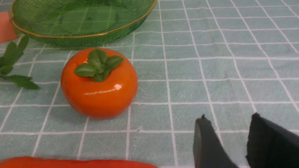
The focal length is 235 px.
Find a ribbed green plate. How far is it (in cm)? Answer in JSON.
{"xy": [43, 6], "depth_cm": 45.4}
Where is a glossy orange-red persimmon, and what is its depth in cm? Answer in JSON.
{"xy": [98, 90], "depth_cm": 23.8}
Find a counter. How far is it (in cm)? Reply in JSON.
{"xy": [213, 58], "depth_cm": 34.4}
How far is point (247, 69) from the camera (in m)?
0.324
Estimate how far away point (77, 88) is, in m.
0.241
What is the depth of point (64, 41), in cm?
35.3
